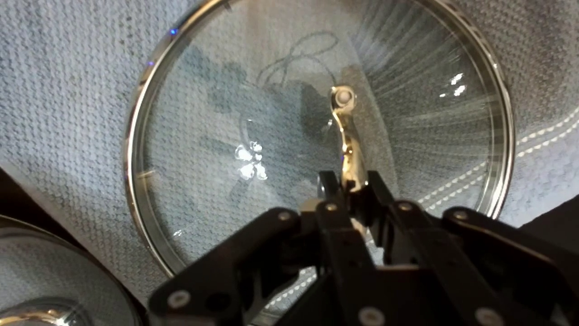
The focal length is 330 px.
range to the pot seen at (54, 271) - 224 millimeters
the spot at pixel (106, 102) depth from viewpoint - 200 millimeters
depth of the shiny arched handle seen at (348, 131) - 173 millimeters
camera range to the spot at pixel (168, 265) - 221 millimeters
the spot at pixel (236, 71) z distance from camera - 204 millimeters
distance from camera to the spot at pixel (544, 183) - 246 millimeters
